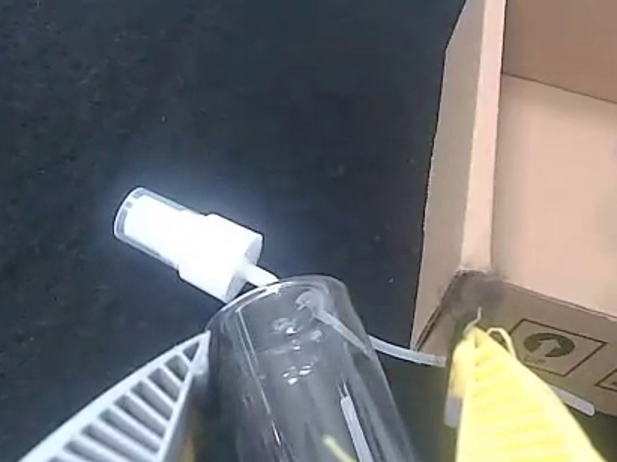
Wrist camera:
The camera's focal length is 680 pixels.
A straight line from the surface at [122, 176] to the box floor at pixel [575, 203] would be 0.175 meters long.
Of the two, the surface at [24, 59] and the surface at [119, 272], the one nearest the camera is the surface at [119, 272].
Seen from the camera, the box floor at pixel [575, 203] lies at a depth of 0.272 meters.
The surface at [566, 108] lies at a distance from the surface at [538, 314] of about 0.152 meters.
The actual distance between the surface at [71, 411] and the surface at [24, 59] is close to 0.151 meters.
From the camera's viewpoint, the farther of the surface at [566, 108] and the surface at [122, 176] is the surface at [566, 108].
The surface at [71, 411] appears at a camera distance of 0.193 meters.
